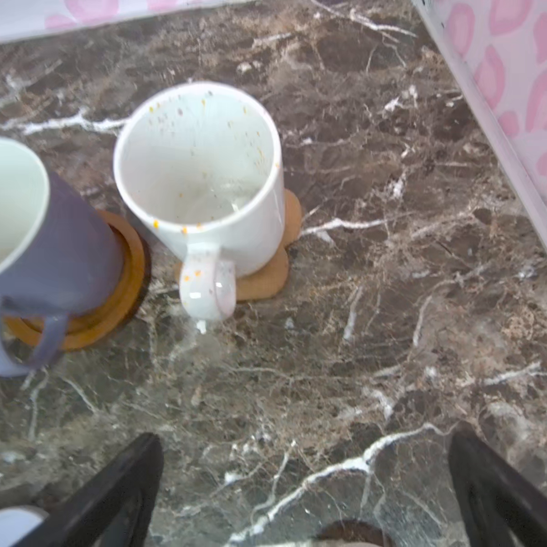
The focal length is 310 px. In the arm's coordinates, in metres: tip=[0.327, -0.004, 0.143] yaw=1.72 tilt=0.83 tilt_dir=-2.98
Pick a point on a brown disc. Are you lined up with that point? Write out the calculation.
Brown disc: pixel (115, 303)
Going straight down, the gripper lands at: (302, 418)
Offset right in the picture: about -0.141 m
Offset up in the picture: about 0.076 m
Picture right, in the arm's axes = (cos(yaw), sin(yaw)) = (cos(1.72), sin(1.72)) = (-0.149, 0.989)
Picture up, in the arm's axes = (-sin(yaw), cos(yaw)) = (-0.989, -0.149)
Move = offset right * picture right + offset up * picture up = -0.141 * (-0.149, 0.989) + 0.076 * (-0.989, -0.149) = (-0.054, -0.151) m
New position = tip + move = (0.327, -0.004) + (-0.054, -0.151) = (0.273, -0.155) m
Length of the move = sqrt((-0.054)^2 + (-0.151)^2) = 0.160 m
Lined up (within 0.02 m)? 0.160 >= 0.02, so no
